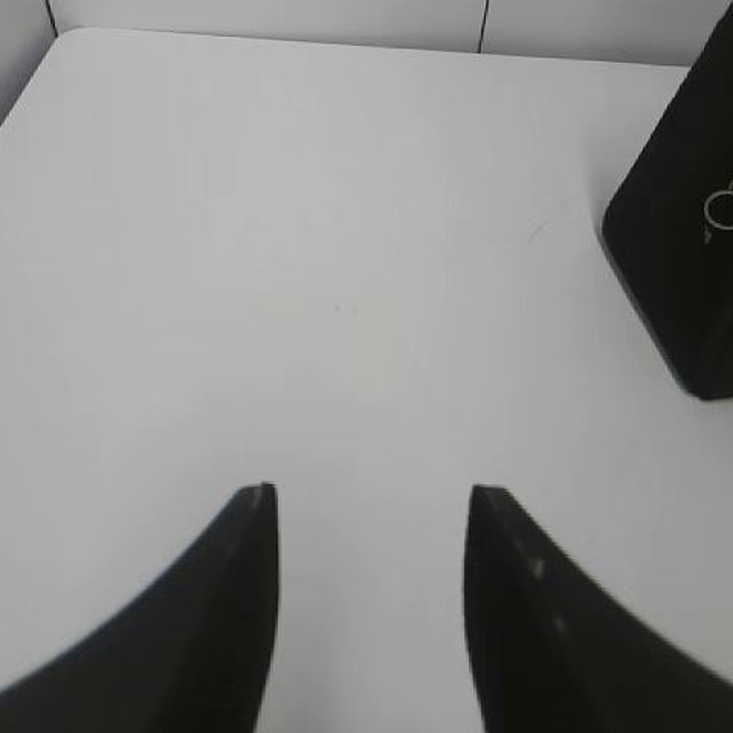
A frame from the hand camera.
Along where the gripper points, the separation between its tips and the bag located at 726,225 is 0.310 m.
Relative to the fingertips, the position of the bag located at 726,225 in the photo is higher.
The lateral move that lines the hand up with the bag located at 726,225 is 0.197 m right.
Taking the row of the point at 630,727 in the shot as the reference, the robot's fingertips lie above it.
